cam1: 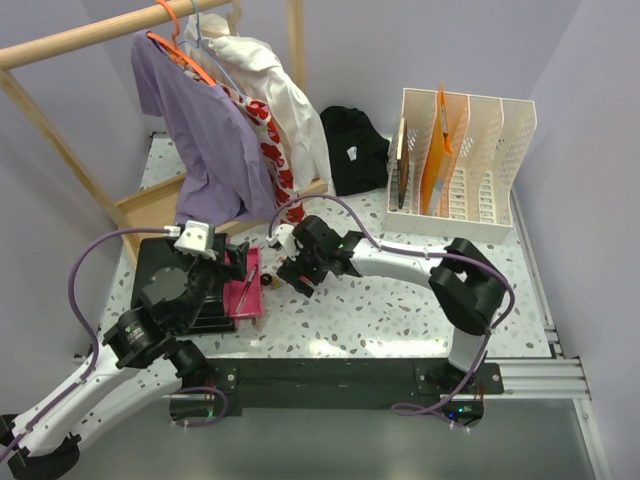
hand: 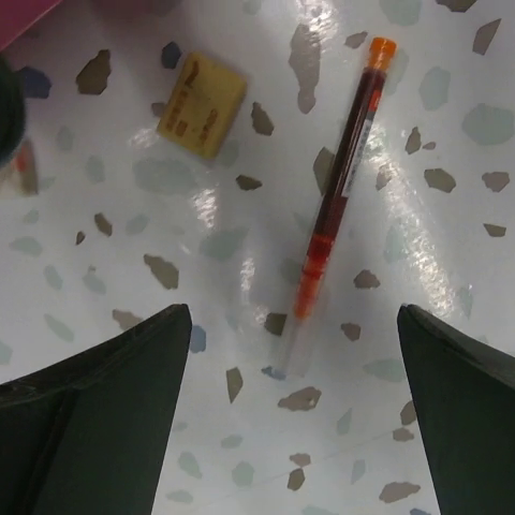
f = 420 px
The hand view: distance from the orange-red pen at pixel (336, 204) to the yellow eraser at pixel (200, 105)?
About 6.3 cm.
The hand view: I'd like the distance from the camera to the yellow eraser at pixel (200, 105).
About 15.3 cm.
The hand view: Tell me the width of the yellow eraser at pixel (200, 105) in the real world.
About 2.4 cm.
